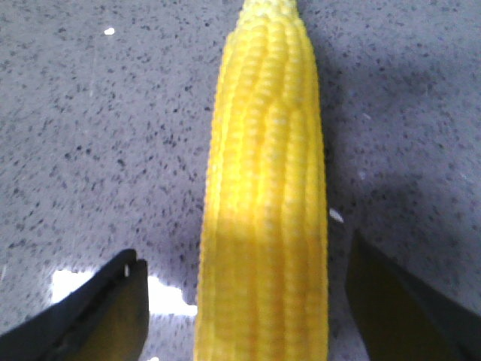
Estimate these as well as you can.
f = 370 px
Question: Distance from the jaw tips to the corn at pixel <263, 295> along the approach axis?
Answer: 0.7 centimetres

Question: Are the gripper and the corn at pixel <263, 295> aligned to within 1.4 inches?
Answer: Yep

